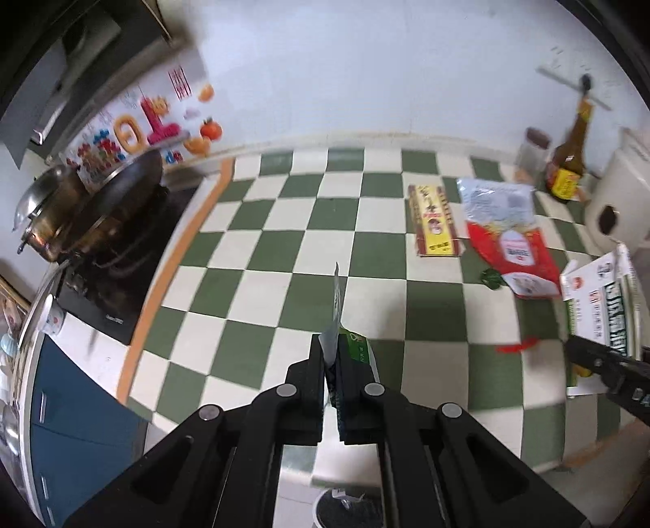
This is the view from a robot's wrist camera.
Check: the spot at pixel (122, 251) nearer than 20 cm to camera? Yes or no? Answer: No
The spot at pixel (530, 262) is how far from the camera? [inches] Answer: The camera is 11.3 in from the spot at pixel (530, 262).
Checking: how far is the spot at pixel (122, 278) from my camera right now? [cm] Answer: Its depth is about 40.8 cm.
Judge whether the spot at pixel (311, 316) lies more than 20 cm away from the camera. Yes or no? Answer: Yes
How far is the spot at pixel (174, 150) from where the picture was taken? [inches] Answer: 20.6 in.
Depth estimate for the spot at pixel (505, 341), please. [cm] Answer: About 24.3 cm.
